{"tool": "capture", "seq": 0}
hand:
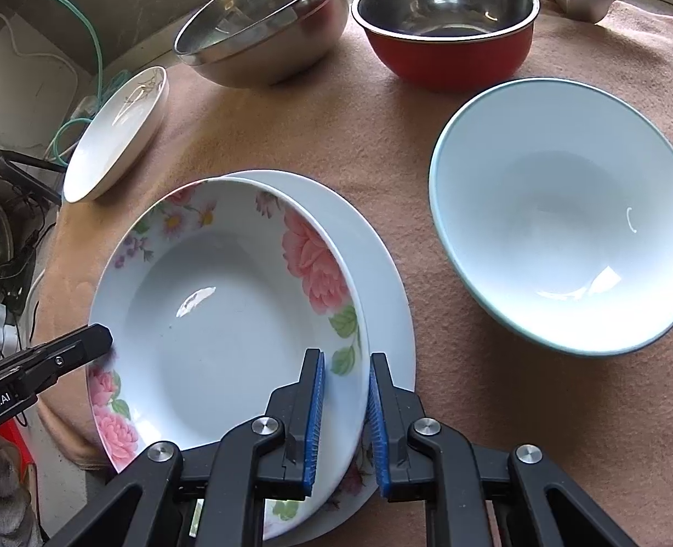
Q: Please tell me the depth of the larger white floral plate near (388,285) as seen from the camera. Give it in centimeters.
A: 13.1 centimeters
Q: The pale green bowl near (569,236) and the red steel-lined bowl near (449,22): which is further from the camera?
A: The red steel-lined bowl
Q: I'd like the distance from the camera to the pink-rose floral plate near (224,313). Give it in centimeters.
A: 16.9 centimeters
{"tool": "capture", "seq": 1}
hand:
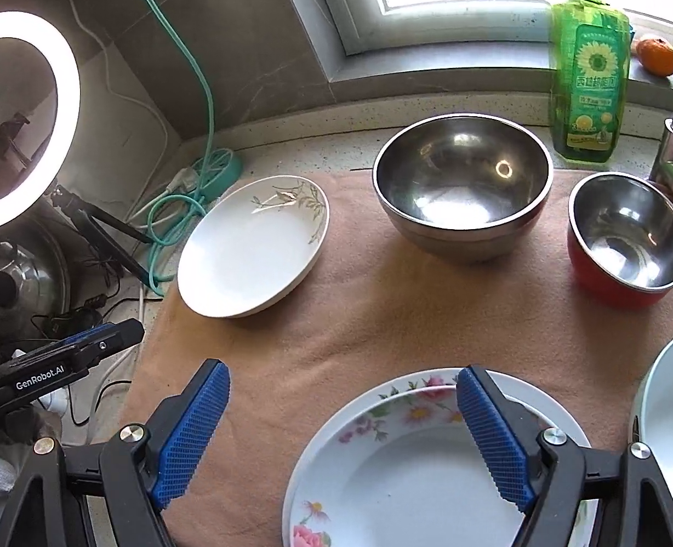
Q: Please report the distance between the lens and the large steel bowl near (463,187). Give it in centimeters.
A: 27.3 centimeters
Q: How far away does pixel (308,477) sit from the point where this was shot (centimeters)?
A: 18.1 centimeters
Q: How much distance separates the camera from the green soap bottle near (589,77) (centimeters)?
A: 23.0 centimeters
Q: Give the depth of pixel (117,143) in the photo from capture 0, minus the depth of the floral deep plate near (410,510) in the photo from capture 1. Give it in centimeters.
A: 14.2 centimeters
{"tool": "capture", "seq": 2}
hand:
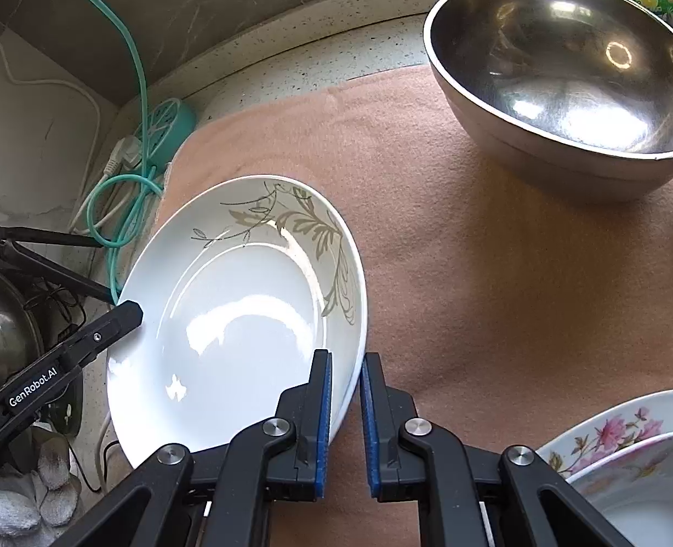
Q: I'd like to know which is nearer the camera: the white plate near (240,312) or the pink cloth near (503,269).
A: The pink cloth
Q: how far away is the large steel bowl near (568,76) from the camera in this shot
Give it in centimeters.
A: 12.6 centimeters
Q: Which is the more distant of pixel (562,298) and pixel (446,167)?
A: Pixel (446,167)
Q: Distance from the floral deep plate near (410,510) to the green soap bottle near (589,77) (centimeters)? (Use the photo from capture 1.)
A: 41.6 centimeters
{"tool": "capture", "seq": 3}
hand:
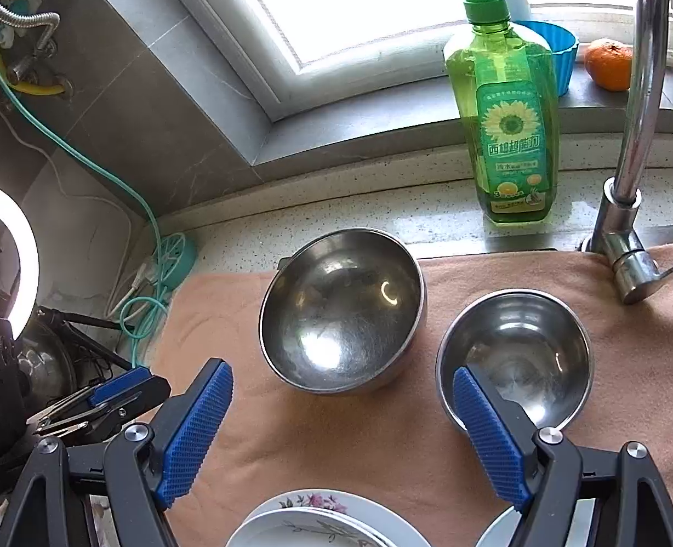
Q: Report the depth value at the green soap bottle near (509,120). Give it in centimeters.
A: 22.7 centimeters
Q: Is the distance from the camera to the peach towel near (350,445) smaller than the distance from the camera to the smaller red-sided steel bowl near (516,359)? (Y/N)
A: N
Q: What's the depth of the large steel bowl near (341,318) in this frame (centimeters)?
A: 30.5 centimeters
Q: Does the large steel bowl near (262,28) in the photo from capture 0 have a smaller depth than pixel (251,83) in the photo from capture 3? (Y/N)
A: Y
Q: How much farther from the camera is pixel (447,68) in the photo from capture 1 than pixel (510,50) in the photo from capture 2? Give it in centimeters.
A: 24.0 centimeters
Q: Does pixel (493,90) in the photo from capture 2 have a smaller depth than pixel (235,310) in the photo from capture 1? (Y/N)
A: Y
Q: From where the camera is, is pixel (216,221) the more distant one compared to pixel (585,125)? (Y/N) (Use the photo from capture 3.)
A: Y
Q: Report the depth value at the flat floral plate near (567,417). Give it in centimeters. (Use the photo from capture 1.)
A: 15.5 centimeters
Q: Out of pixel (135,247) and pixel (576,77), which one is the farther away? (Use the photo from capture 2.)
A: Pixel (135,247)
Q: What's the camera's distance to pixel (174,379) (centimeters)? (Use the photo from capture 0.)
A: 16.9 centimeters
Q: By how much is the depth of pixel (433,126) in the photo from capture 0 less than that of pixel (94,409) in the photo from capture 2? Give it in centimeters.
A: 13.2 centimeters
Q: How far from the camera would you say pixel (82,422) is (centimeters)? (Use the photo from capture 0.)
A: 22.3 centimeters
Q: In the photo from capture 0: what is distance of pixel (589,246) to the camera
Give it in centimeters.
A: 11.7 centimeters
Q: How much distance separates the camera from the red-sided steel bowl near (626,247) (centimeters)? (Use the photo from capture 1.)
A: 20.0 centimeters
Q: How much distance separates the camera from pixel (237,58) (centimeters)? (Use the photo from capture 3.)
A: 41.6 centimeters
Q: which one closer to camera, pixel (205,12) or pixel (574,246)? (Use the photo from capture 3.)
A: Pixel (574,246)
